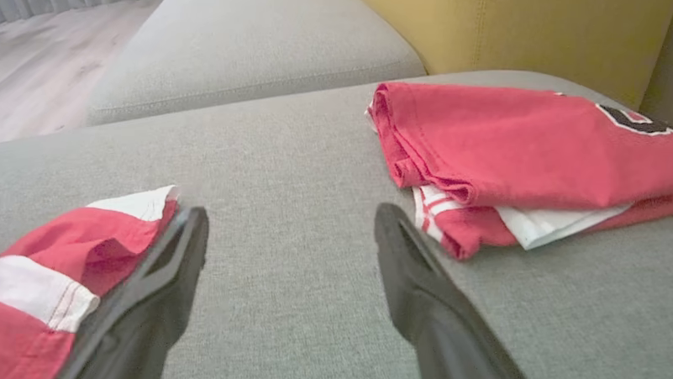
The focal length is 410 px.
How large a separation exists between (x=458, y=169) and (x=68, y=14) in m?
3.840

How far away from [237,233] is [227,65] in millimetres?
442

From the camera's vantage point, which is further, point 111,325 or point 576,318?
point 576,318

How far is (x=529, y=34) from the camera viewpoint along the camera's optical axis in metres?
0.582

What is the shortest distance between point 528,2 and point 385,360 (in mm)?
530

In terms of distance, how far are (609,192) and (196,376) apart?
259mm

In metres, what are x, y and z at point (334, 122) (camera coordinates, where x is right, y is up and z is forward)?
(-0.002, 0.064, 0.393)

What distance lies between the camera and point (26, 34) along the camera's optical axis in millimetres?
2647

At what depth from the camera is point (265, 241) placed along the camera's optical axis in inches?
10.30

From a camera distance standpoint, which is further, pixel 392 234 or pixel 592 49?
pixel 592 49

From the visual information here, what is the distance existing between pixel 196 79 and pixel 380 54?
28.9cm

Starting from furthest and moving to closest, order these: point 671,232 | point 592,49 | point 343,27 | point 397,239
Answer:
point 343,27 → point 592,49 → point 671,232 → point 397,239

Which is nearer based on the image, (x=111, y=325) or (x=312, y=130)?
(x=111, y=325)

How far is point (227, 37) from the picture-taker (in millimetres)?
707

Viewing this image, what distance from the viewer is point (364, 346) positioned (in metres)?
0.209

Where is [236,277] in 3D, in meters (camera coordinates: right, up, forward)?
(-0.059, -0.052, 0.239)

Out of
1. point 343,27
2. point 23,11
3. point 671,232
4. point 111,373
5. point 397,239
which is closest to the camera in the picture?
point 111,373

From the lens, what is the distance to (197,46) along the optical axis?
69.0 cm

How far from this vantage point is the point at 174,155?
35.3 cm

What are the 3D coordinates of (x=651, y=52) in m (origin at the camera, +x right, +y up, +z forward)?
(0.454, 0.198, 0.639)

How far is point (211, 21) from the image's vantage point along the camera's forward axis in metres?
0.798

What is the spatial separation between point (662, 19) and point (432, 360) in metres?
0.738

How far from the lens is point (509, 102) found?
0.322 m
